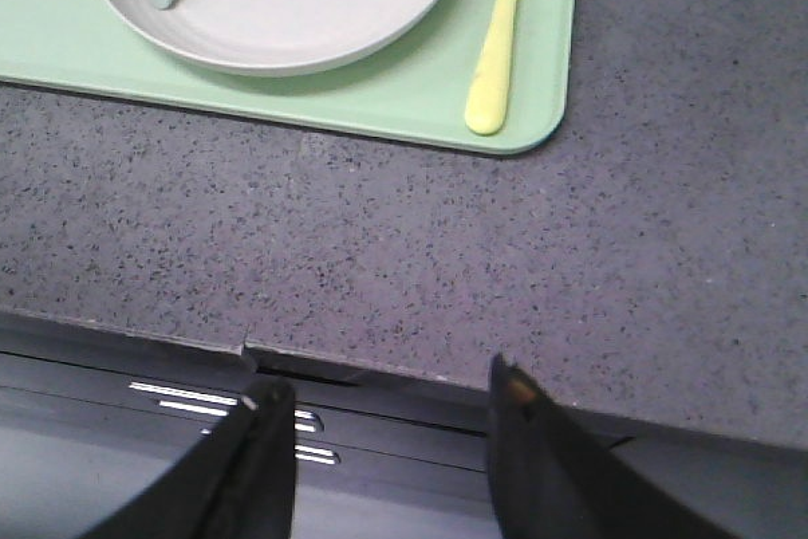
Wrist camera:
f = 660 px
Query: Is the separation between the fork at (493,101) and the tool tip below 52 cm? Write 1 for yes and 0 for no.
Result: 1
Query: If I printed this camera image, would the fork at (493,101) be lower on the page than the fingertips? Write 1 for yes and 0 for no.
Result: 0
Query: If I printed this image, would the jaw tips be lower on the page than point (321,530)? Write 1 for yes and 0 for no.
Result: 0
